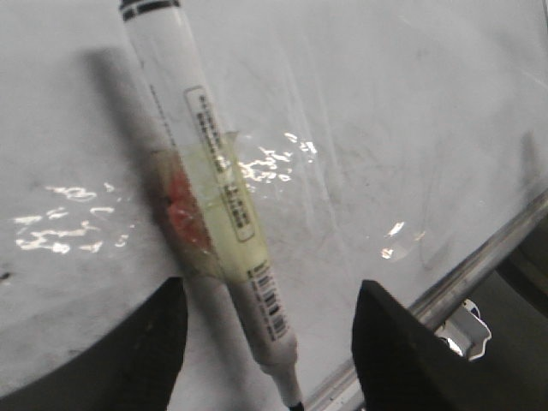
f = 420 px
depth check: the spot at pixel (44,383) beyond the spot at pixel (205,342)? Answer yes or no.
no

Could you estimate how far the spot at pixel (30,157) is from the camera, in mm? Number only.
108

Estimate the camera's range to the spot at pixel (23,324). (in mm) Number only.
104

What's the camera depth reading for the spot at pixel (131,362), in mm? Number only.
73

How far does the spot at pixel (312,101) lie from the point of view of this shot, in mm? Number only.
185

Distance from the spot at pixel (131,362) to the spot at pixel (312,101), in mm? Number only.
137

